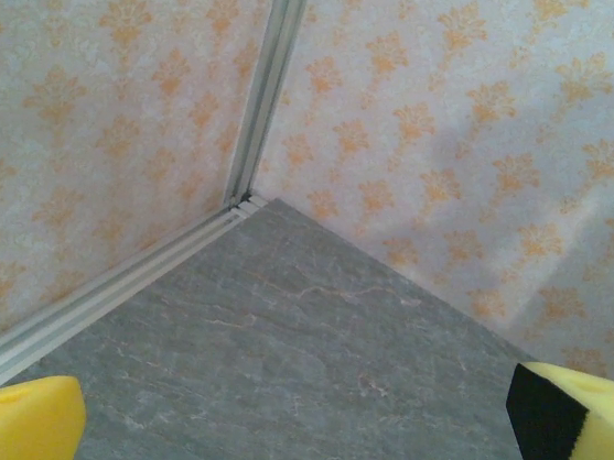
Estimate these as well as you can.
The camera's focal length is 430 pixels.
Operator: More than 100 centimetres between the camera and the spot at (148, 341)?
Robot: no
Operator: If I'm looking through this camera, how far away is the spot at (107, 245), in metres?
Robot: roughly 0.542 metres
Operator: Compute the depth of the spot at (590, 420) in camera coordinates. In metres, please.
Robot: roughly 0.071 metres
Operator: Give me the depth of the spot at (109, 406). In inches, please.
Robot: roughly 15.6 inches
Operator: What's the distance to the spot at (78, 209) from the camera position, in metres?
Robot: roughly 0.463 metres
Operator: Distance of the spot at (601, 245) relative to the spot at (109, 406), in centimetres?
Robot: roughly 57.7 centimetres
